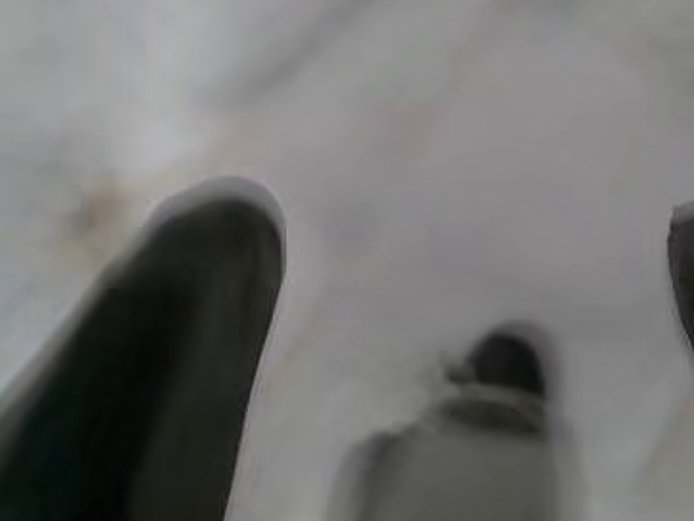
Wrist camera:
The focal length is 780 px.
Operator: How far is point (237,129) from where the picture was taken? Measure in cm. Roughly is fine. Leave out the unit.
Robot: 68
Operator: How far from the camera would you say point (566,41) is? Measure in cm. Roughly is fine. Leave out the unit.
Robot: 62
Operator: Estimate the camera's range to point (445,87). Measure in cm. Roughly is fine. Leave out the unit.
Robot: 64
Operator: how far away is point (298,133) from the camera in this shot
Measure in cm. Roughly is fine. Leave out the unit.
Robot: 67
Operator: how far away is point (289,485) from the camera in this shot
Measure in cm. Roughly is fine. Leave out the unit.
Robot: 67
